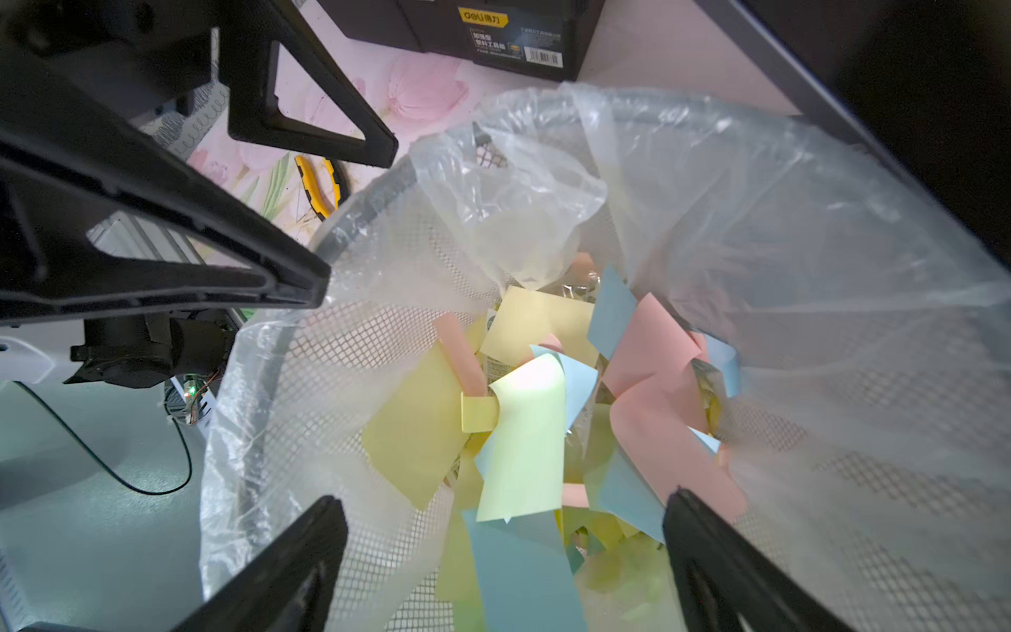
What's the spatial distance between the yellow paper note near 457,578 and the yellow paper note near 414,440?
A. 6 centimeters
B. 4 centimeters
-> A.
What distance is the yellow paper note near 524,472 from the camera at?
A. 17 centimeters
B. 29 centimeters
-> A.
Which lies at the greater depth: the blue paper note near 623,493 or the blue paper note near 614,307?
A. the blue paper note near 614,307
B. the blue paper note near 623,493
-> A.
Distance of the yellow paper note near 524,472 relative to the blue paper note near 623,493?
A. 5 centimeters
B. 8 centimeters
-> A.
